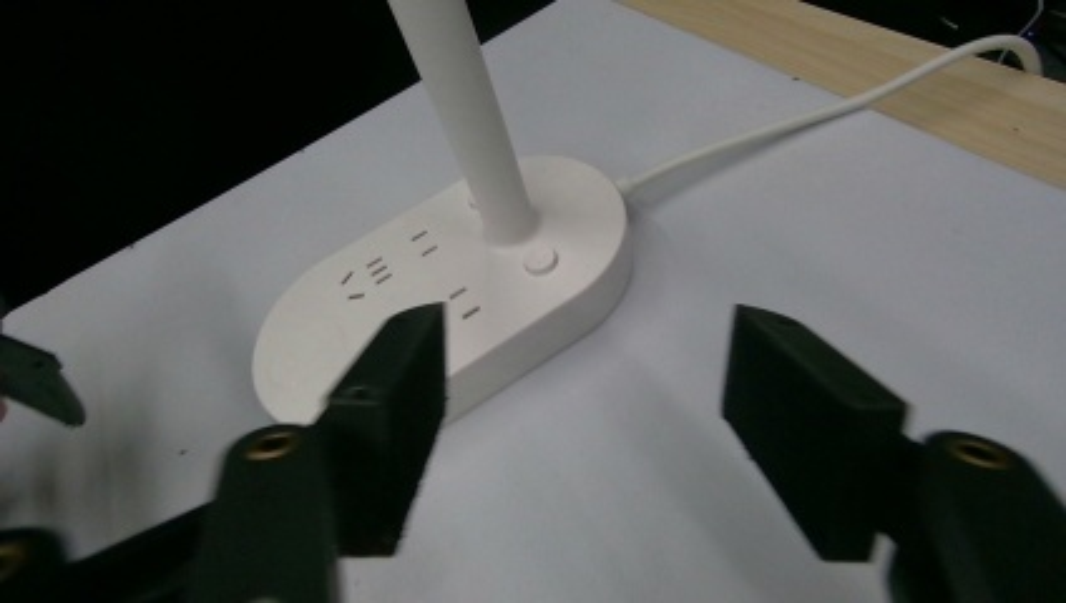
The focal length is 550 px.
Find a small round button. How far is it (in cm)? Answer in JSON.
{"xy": [541, 260], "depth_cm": 23.4}
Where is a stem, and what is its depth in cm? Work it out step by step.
Pixel: (463, 119)
Edge pixels: (443, 125), (496, 102)
Size in the image = √((496 - 443)² + (125 - 102)²) = 58 px
Physical size ≈ 2.1 cm
Distance = focal length · physical size / size in the image = 550 · 2.1 / 58 = 19.9 cm
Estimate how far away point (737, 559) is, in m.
0.179
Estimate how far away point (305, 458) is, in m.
0.065
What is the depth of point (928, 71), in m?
0.288
